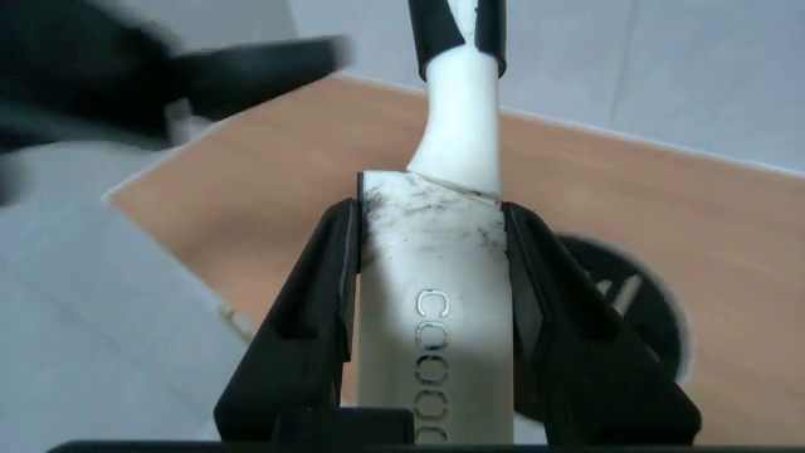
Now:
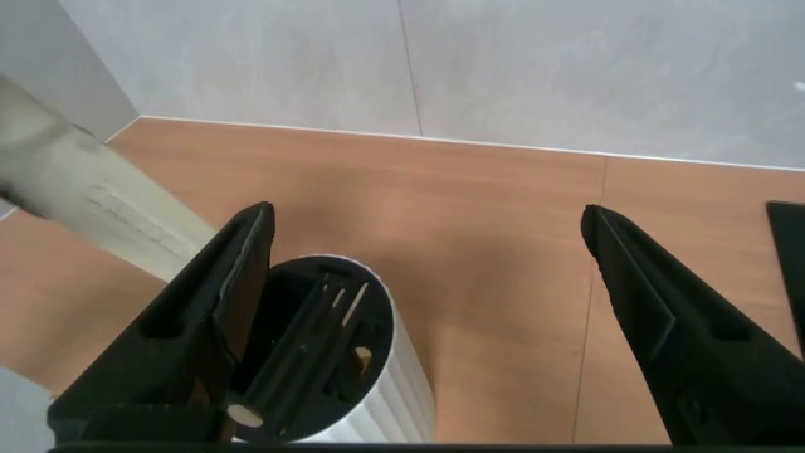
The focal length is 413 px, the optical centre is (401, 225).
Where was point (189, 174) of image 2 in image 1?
[355, 128]
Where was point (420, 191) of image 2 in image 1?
[605, 186]
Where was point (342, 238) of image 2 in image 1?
hidden
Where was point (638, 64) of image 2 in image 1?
out of view
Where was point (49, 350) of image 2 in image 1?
[230, 266]
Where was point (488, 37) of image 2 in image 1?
[747, 19]
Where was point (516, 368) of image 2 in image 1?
[731, 406]
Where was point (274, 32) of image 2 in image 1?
out of view
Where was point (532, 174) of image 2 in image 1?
[752, 189]
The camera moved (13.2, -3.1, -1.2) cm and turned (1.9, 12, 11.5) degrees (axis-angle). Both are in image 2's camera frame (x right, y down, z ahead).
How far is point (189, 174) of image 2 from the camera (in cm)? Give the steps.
Match in image 1: (355, 128)
Lens distortion: small
Corrected for the turn = (355, 128) rotated by (-1.9, -12, -11.5) degrees = (247, 158)
Shift in x = 247 − 189 = 58 px
Pixels from centre = 247 − 401 = -154 px
Depth = (focal length × move right − pixels from centre × move ahead) / shift = (413 × 13.2 − (-154) × (-1.2)) / 58 = (5451.6 − 184.8) / 58 = 5266.8 / 58 = 90.8 cm
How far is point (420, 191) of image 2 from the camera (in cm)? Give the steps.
Match in image 1: (605, 186)
Lens distortion: small
Corrected for the turn = (605, 186) rotated by (-1.9, -12, -11.5) degrees = (497, 174)
Shift in x = 497 − 420 = 77 px
Pixels from centre = 497 − 401 = 96 px
Depth = (focal length × move right − pixels from centre × move ahead) / shift = (413 × 13.2 − 96 × (-1.2)) / 77 = (5451.6 − (-115.2)) / 77 = 5566.8 / 77 = 72.3 cm
